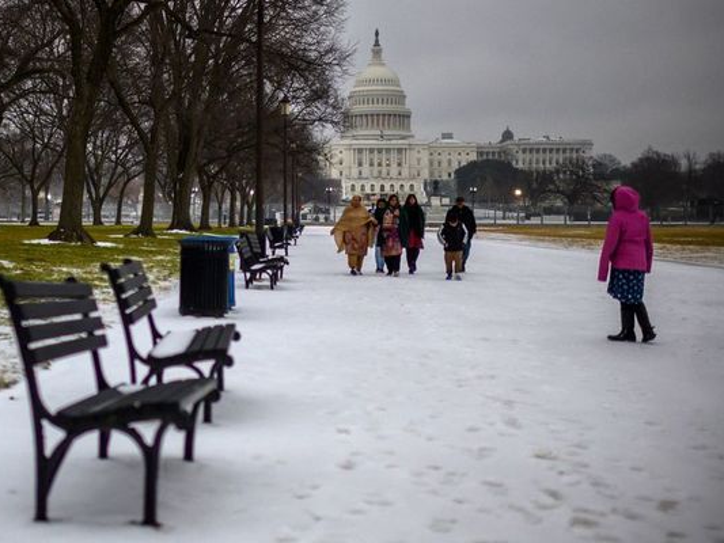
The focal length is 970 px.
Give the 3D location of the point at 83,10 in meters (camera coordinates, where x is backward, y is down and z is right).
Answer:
(-28.37, -7.71, -8.21)

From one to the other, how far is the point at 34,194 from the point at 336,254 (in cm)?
3382

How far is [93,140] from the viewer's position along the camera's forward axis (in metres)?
57.7

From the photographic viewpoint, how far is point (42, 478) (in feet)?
14.5

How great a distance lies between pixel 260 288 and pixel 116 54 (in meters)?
19.5

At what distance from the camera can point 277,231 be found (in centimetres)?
2816

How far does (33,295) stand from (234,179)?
58290 mm

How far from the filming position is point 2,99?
41535mm

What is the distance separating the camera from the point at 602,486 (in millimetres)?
5047

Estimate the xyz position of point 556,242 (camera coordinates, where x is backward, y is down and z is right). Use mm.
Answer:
(-49623, -1498, 9960)

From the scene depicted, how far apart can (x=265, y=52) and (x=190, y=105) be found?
1236 cm

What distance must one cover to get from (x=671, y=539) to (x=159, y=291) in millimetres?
12689

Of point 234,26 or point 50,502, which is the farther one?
point 234,26

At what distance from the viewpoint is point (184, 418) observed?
14.2ft

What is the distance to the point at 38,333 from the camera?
459 cm

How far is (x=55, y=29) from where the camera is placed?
115ft

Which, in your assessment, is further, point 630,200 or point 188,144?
point 188,144

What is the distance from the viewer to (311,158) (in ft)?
163

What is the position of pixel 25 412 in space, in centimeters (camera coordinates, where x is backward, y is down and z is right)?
(-656, 96, -230)

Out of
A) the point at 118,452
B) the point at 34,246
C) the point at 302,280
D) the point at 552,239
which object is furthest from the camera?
the point at 552,239

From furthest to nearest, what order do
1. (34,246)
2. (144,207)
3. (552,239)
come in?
(552,239), (144,207), (34,246)

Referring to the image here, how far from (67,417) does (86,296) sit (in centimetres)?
126

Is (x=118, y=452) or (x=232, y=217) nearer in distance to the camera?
(x=118, y=452)
